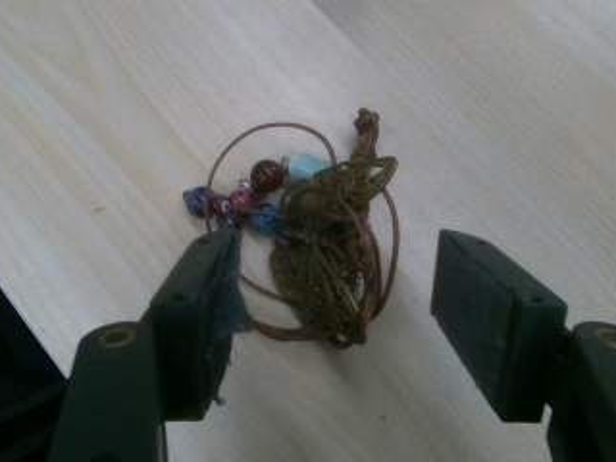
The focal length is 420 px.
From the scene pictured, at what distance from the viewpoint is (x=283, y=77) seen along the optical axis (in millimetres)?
138

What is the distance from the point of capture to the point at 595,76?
0.452 feet

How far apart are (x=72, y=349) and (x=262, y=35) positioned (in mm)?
118

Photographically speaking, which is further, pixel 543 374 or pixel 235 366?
pixel 235 366

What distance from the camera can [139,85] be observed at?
138 millimetres

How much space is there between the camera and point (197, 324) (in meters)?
0.064

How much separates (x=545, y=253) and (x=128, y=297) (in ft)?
0.423

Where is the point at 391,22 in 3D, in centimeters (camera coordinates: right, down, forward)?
(2.8, -7.0, 14.1)

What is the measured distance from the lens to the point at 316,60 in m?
0.139

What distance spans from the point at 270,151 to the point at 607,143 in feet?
0.352

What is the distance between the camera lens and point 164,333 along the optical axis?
0.064 m

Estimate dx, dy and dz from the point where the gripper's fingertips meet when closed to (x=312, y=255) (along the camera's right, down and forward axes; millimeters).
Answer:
(-5, 0, 5)

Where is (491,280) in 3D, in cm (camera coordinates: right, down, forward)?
(3.3, 0.9, 7.6)

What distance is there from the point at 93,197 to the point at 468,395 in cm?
13.0

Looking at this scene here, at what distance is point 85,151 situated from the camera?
0.135 m

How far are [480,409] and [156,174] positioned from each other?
4.78 inches

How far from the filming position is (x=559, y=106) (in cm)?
13.6

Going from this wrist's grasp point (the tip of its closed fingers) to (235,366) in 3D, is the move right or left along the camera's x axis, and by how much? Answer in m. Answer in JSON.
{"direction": "left", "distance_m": 0.028}

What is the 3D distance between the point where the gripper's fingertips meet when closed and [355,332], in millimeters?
23

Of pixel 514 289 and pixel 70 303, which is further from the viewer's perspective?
pixel 70 303

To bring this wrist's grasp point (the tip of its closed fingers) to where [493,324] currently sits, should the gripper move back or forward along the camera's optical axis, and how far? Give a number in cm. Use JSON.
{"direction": "back", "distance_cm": 3.7}

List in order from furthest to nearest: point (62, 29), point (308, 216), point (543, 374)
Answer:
point (62, 29) > point (308, 216) > point (543, 374)

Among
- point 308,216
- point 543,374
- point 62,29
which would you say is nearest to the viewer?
point 543,374

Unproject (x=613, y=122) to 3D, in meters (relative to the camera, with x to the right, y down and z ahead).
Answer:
(0.098, -0.035, 0.135)

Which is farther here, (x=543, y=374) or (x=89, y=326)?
(x=89, y=326)

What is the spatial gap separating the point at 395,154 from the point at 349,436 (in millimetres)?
86

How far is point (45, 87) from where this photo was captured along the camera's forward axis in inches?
5.44
